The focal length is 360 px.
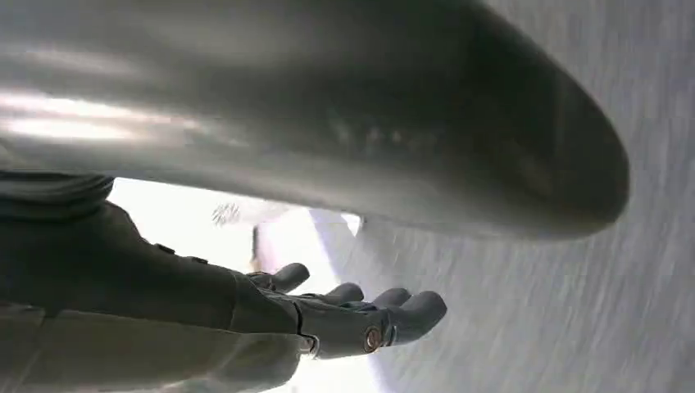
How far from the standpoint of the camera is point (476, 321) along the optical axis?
2.951 feet

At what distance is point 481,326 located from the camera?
2.906ft

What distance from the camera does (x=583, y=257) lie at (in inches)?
25.38

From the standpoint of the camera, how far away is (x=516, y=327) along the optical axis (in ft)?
2.587

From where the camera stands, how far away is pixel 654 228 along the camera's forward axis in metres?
0.550

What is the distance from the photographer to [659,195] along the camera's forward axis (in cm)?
54.3

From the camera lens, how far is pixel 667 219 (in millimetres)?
538

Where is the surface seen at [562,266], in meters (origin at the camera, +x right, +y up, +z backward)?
(0.415, -0.130, -0.680)

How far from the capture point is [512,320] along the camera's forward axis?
79.6 centimetres

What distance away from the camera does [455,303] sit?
0.971 metres
